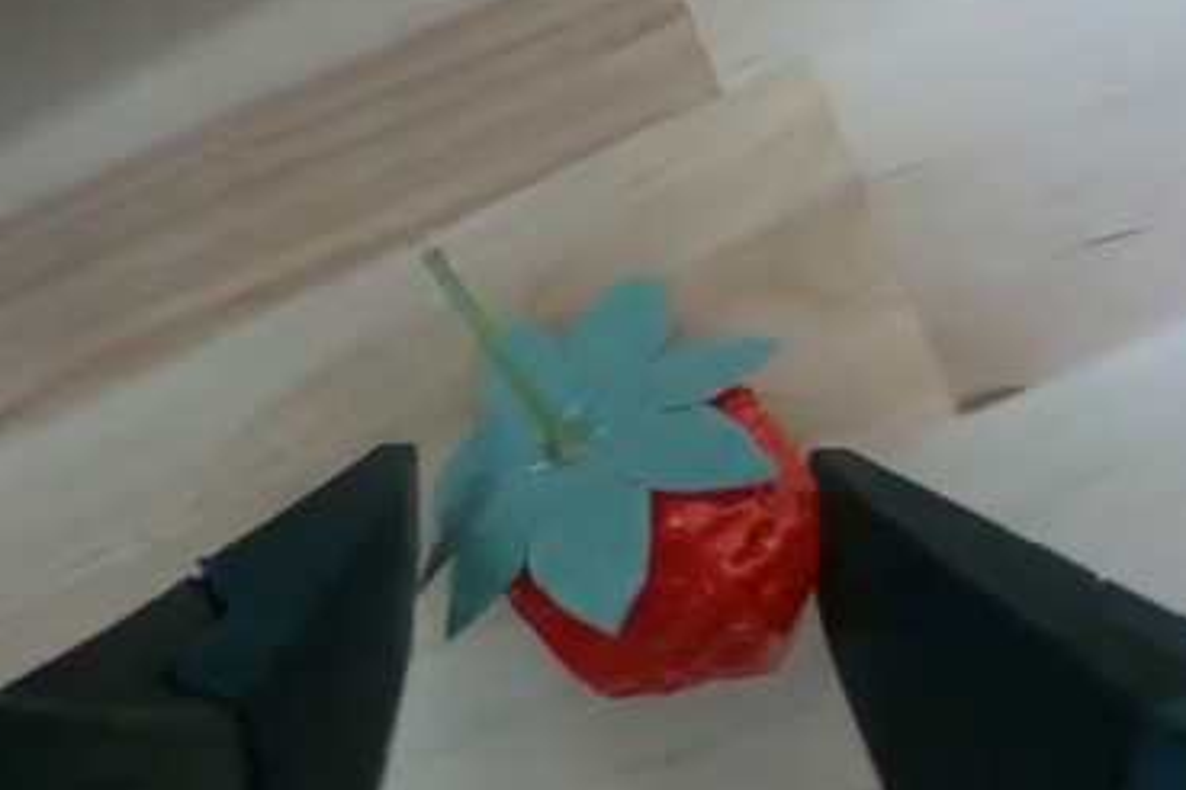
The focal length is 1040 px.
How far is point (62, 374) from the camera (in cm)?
12.1
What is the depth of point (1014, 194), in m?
0.11
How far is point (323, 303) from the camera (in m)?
0.12
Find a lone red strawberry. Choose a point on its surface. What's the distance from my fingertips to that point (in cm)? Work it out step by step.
Where the fingertips would meet: pixel (616, 490), depth ≈ 11.0 cm
Lone red strawberry: pixel (670, 553), depth ≈ 9.0 cm
Ahead = object depth - fingertip depth = 9.0 - 11.0 = -2.0 cm
Right of the fingertips ≈ 0.3 cm
Down from the fingertips ≈ 0.2 cm
Total distance = √(ahead² + right² + down²) = √((-2.0)² + 0.3² + 0.2²) = 2.0 cm
